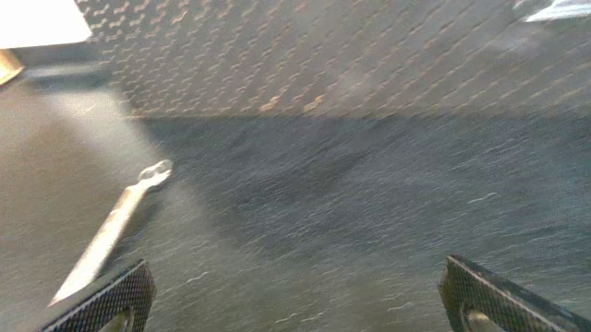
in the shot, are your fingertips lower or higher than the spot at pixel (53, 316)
In the shot, the fingertips appear higher than the spot at pixel (53, 316).
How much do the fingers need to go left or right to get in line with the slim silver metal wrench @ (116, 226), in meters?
0.163m to the left or so.
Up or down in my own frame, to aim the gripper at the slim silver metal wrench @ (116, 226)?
Move down.
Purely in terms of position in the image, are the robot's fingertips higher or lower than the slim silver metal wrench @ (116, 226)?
The robot's fingertips are lower in the image.
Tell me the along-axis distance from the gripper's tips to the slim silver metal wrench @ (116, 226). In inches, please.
Roughly 5.2in ahead of the tips.
